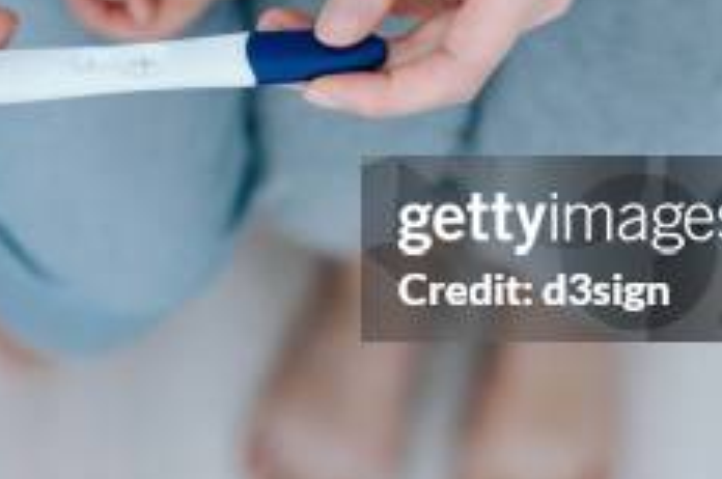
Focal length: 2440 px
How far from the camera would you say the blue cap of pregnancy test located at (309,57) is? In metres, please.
I'd say 0.683 metres.
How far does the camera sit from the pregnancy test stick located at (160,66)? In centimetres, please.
The depth is 67.9 centimetres.
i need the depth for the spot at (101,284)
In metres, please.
0.860 metres from the camera.
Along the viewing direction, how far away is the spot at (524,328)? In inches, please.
37.3 inches.
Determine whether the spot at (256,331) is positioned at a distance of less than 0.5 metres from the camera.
No
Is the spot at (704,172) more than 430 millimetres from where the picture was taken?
Yes
